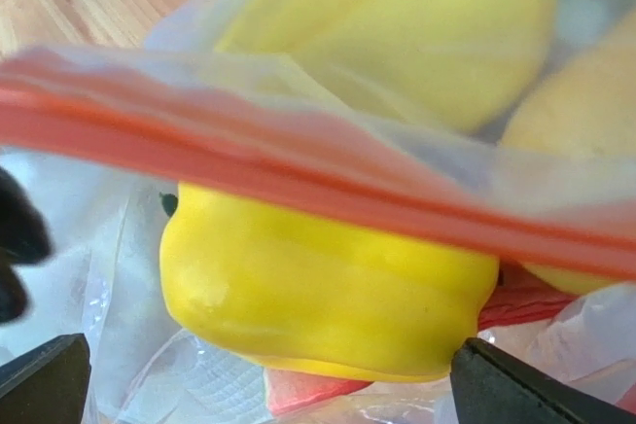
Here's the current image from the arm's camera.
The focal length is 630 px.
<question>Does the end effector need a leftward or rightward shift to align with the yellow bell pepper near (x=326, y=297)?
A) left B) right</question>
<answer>B</answer>
